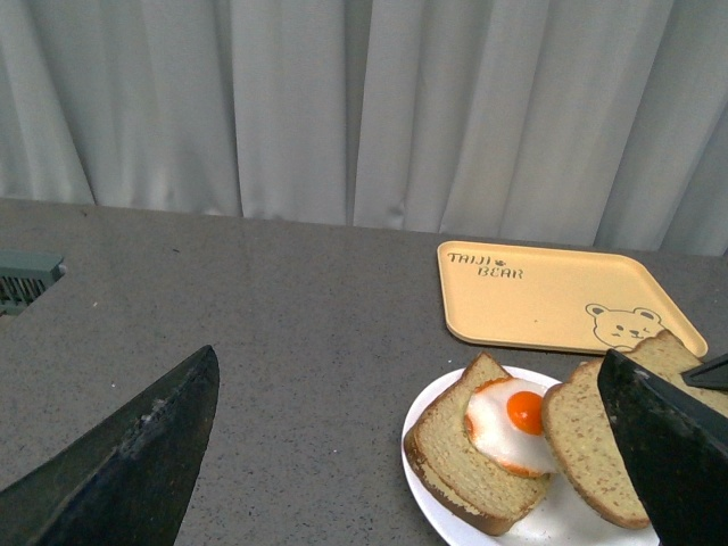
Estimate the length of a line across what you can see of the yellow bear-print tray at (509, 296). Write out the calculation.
Actual size ≈ 31.6 cm
Edges: (443, 290), (680, 309)
Size in pixels = √((680 - 443)² + (309 - 290)²) = 238 px
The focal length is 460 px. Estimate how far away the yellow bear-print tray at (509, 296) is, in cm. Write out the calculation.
Depth = focal length · actual size / size in pixels = 460 · 31.6 / 238 = 61.1 cm
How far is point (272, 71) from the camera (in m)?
0.625
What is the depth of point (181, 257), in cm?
65.6
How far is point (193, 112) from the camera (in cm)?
66.5
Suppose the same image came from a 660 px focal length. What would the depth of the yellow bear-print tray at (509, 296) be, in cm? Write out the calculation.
Depth = focal length · actual size / size in pixels = 660 · 31.6 / 238 = 87.6 cm
